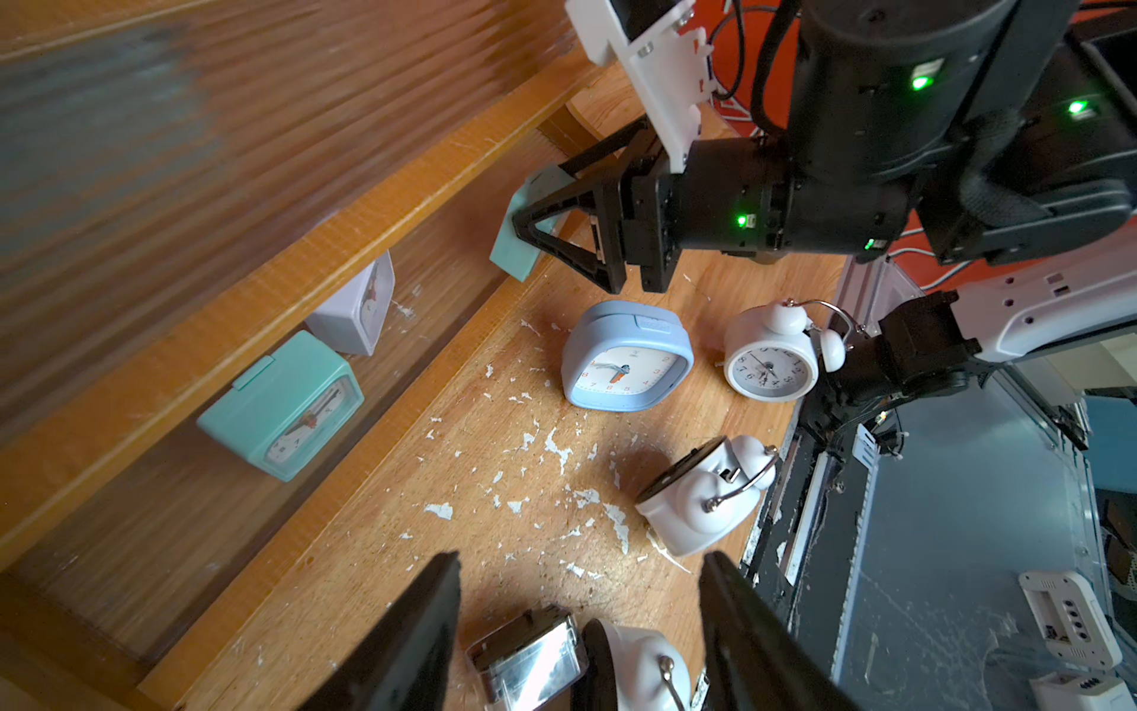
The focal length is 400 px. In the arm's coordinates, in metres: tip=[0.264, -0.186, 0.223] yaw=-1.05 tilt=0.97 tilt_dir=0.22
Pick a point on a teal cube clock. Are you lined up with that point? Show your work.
Teal cube clock: at (294, 398)
Where the gripper would land if it went straight down: (457, 553)
Offset right in the image ~ -0.097 m
Offset up in the image ~ 0.066 m
Image right, in the arm's axes = (cos(yaw), sin(yaw)) = (cos(-1.05), sin(-1.05)) = (0.498, -0.867)
Image up, in the arm's axes = (-sin(yaw), cos(yaw)) = (0.867, 0.498)
Move = offset right * image right + offset up * image up = -0.097 * (0.498, -0.867) + 0.066 * (0.867, 0.498) = (0.009, 0.117) m
Goal = tip + move = (0.264, -0.186) + (0.009, 0.117) = (0.273, -0.069) m
Length of the move = sqrt(0.009**2 + 0.117**2) = 0.117 m
Lined up (within 0.02 m)? 0.117 >= 0.02, so no
